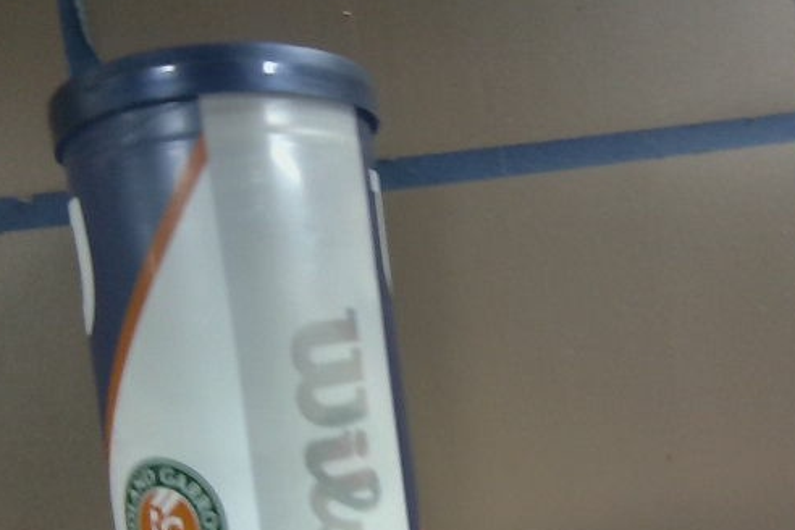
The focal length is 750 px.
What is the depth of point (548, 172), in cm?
23.6
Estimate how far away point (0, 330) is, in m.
0.209
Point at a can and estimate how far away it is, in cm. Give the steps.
Position in the image: (227, 215)
Endpoints: (101, 403), (398, 368)
Apparent span = √((398 − 101)² + (403 − 368)²) = 299 px
True span ≈ 6.2 cm
Depth = focal length × true span ÷ apparent span = 750 × 6.2 ÷ 299 = 15.6 cm
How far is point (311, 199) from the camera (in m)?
0.148
